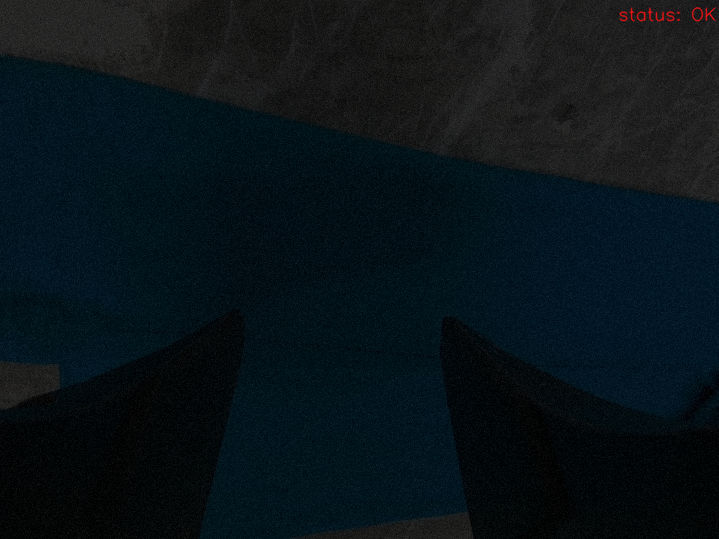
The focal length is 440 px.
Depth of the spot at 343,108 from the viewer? 157 millimetres
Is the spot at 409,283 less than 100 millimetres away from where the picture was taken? No
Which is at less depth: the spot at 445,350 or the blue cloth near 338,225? The spot at 445,350
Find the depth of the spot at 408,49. 155 millimetres
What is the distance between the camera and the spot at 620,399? 280 millimetres
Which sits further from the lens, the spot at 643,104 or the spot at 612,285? The spot at 612,285
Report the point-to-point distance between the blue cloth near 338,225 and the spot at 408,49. 68 millimetres
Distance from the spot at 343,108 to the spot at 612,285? 175 millimetres
